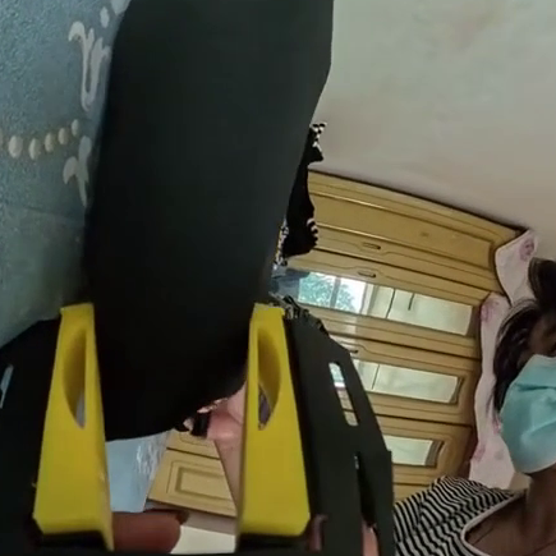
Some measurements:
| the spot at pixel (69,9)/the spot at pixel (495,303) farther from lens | the spot at pixel (495,303) |
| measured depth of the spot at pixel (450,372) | 6.9 ft |
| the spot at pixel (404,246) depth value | 6.7 ft |
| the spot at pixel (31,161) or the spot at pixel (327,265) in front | the spot at pixel (31,161) |
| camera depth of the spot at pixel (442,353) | 6.8 ft |
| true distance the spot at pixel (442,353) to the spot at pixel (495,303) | 1.6 ft |
